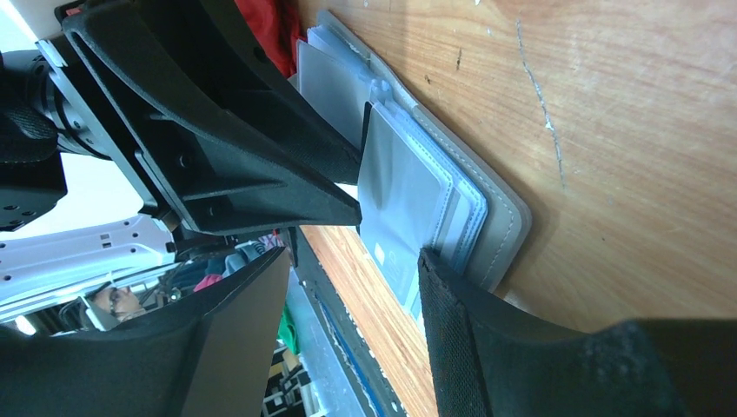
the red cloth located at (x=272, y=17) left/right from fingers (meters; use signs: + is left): 0.051
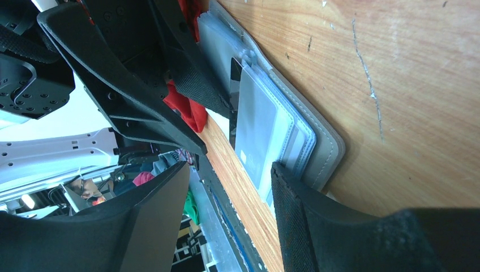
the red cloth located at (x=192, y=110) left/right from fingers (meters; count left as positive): 0.052
